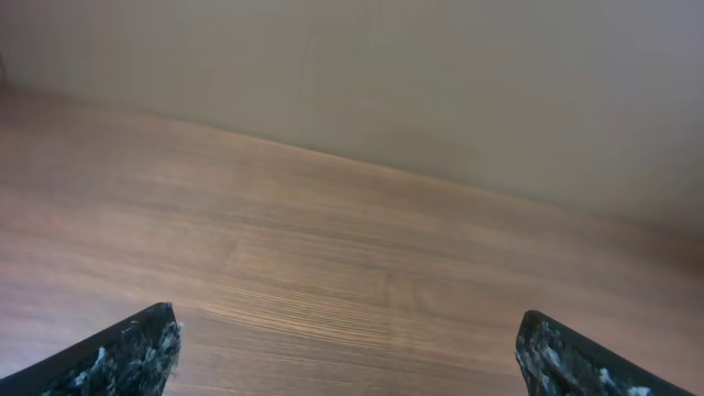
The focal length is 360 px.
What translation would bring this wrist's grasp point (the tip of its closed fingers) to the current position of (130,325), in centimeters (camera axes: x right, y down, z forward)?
(-4.7, -0.6, -1.8)

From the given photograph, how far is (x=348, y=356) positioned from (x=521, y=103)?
0.50 m

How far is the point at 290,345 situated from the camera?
0.929 ft

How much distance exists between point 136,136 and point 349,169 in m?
0.32

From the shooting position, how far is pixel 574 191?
665 mm

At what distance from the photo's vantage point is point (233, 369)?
25.6 centimetres

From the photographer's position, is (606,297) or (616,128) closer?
(606,297)

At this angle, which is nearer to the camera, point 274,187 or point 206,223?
point 206,223

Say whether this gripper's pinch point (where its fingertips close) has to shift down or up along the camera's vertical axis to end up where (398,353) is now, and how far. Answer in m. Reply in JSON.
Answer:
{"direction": "down", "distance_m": 0.097}

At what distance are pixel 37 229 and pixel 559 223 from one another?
0.70 meters

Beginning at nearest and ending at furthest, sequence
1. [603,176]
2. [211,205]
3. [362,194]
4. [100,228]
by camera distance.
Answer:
[100,228]
[211,205]
[362,194]
[603,176]

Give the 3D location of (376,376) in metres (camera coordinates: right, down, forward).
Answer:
(0.019, 0.139, 0.277)

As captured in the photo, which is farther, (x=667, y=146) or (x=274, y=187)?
(x=667, y=146)

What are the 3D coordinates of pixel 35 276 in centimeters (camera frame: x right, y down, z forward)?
(-25.4, 6.2, 28.3)

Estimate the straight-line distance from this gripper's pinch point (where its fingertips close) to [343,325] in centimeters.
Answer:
23.1

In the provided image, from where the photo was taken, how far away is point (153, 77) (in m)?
0.58

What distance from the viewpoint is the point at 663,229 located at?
2.275 ft

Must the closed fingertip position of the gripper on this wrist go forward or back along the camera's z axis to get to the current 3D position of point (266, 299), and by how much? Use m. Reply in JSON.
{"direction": "forward", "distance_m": 0.222}

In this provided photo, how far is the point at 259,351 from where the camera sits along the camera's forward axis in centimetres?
27.2

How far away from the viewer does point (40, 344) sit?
239 millimetres

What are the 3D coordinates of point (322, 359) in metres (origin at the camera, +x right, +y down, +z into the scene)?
(-0.023, 0.126, 0.279)

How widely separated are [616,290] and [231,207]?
0.50 meters

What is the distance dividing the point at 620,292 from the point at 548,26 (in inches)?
15.43

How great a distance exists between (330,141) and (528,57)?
13.55 inches

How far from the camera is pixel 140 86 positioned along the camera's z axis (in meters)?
0.59

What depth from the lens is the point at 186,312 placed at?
28.6cm

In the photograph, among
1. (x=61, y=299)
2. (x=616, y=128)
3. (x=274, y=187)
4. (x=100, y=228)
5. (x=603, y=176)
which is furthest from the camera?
(x=603, y=176)
